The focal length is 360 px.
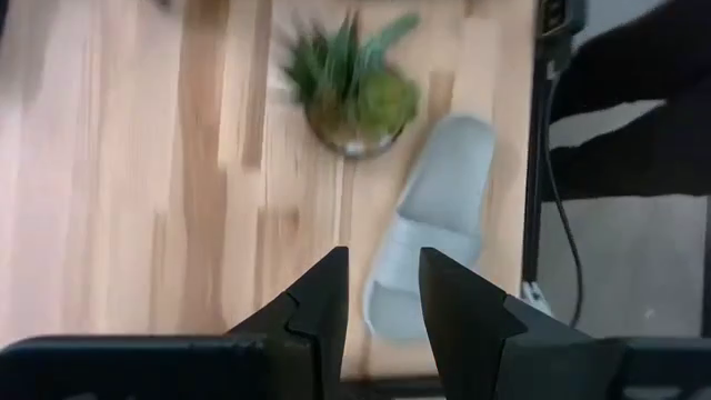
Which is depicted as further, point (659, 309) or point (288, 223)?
point (659, 309)

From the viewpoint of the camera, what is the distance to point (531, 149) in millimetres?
489

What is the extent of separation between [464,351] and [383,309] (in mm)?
351

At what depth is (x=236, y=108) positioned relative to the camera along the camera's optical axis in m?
0.40

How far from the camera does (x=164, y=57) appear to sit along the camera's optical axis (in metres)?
0.38

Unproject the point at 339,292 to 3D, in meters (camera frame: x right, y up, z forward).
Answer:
(-0.004, -0.019, 0.078)

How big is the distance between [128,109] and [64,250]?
0.16 m

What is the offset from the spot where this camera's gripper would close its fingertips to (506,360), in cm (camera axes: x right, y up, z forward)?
(1.4, -0.6, -5.2)

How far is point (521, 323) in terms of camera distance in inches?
2.42

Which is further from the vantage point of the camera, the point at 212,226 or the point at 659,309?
the point at 659,309

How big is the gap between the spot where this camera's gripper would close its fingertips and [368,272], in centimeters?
33.0

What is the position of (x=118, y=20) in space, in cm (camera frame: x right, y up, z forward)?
(-24.9, 19.0, 37.0)

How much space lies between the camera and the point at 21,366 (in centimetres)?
3.4

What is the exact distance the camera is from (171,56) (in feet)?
1.26

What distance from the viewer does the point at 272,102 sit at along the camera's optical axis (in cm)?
41.0

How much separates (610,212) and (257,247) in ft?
5.28

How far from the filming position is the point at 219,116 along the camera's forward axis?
39.9 cm

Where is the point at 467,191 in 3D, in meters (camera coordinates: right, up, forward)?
(0.134, 0.014, 0.443)

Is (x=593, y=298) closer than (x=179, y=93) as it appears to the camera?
No

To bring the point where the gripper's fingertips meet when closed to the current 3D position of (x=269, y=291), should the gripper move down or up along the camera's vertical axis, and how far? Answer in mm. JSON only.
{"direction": "down", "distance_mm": 85}

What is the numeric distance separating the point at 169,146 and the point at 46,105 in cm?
12.1

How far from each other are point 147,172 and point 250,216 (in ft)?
0.39

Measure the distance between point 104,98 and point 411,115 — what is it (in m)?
0.32

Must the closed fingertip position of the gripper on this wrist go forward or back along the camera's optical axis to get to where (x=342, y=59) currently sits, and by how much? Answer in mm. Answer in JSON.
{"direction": "forward", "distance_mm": 247}

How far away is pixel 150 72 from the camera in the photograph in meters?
0.38
